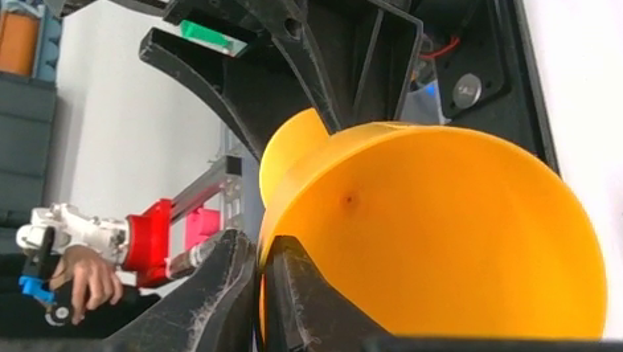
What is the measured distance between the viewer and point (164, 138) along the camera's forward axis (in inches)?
95.46

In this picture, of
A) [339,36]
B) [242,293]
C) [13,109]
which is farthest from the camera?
[13,109]

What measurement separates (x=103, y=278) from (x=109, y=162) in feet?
4.469

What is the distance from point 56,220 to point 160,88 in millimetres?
1600

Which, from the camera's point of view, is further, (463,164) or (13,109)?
(13,109)

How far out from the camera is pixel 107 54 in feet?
7.881

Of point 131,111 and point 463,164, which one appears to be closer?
point 463,164

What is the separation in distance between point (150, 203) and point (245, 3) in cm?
216.4

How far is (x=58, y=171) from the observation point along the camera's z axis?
6.972ft

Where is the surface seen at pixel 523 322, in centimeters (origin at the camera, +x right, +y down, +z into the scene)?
(6.0, 4.2, 16.7)

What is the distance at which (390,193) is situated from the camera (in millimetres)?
184

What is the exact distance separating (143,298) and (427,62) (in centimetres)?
75.3

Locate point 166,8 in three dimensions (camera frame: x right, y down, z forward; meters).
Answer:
(-0.070, -0.080, 0.267)

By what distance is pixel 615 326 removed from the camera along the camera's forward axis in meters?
0.370

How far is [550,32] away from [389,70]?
236mm

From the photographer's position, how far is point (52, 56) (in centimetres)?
233.7

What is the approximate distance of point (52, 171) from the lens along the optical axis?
2.113 m

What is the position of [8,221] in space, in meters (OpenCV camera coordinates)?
(-1.082, 0.163, 1.958)

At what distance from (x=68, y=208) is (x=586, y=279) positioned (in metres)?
0.990

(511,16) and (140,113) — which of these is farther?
(140,113)

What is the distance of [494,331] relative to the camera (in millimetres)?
171

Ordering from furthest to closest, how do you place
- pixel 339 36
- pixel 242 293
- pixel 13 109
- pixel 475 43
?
pixel 13 109 → pixel 475 43 → pixel 339 36 → pixel 242 293

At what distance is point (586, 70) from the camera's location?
0.412m
